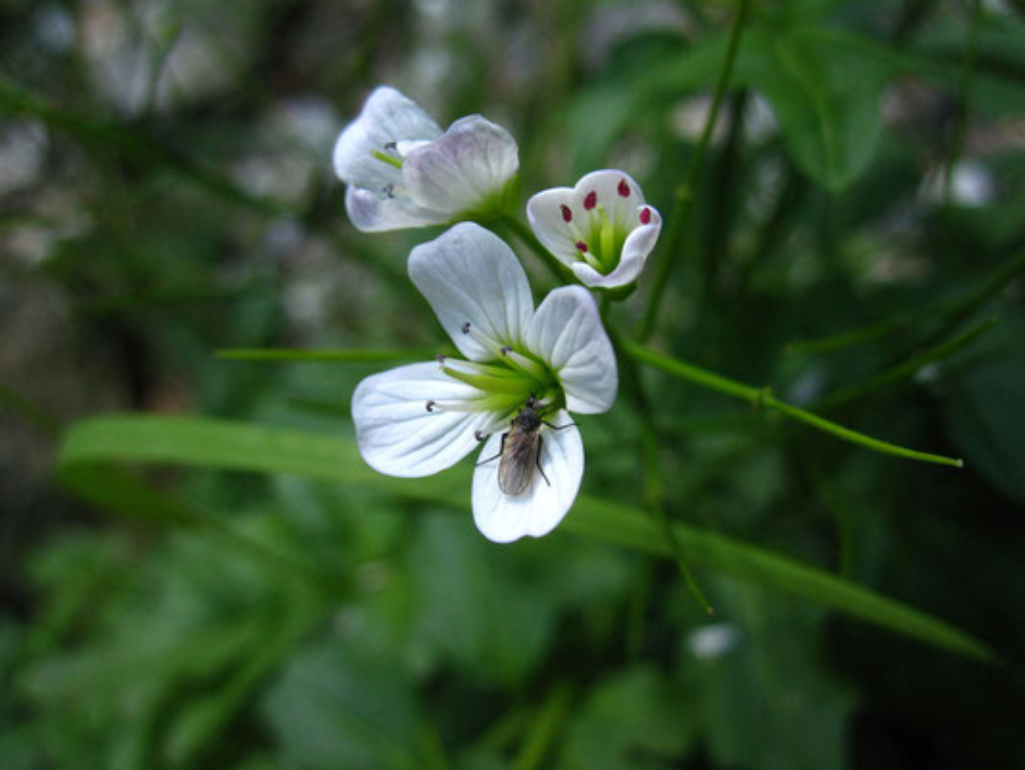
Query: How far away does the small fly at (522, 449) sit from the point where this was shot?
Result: Depth: 54 millimeters.
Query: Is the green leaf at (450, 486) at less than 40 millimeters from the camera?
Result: no
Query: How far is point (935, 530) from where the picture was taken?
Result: 75 millimeters.
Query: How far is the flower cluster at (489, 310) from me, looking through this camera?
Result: Roughly 56 millimeters.
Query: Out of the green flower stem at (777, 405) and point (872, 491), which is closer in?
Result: It looks like the green flower stem at (777, 405) is nearer.
